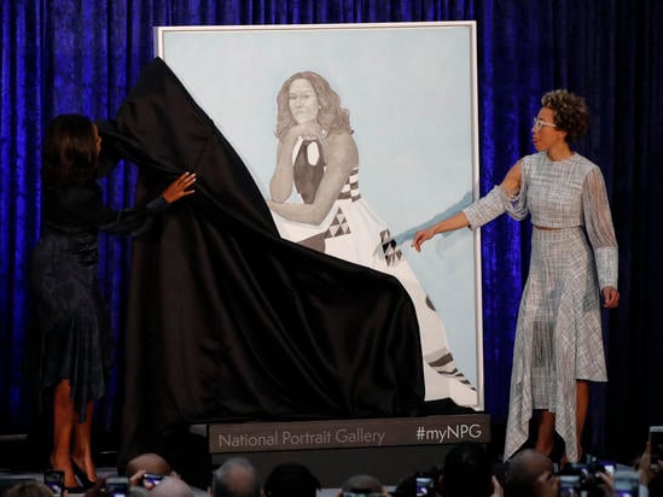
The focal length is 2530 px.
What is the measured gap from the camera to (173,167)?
11212mm

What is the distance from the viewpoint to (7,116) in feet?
43.1

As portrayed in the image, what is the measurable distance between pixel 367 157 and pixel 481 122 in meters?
1.20

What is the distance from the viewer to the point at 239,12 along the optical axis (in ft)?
44.3

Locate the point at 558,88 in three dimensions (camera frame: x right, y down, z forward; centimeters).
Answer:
(123, -87, 1371)

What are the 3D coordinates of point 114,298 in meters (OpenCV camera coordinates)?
(-1.15, 0.27, 13.41)

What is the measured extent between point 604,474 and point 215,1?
7.06m

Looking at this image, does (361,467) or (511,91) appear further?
(511,91)

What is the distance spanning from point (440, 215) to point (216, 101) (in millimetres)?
1246

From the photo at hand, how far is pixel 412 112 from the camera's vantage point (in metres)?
12.7

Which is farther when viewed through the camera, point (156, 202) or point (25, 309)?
point (25, 309)

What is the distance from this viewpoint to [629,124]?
44.7 ft

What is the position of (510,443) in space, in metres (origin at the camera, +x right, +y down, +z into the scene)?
(0.82, 0.90, 11.64)

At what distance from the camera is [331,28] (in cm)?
1259

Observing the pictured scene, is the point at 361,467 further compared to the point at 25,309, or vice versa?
the point at 25,309

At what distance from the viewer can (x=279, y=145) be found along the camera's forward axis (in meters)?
12.6

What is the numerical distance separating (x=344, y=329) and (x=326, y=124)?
1.59 meters

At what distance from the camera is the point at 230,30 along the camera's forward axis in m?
12.4

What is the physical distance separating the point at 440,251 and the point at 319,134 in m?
0.84

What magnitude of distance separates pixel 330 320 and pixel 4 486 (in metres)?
1.64

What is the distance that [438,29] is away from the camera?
1258cm
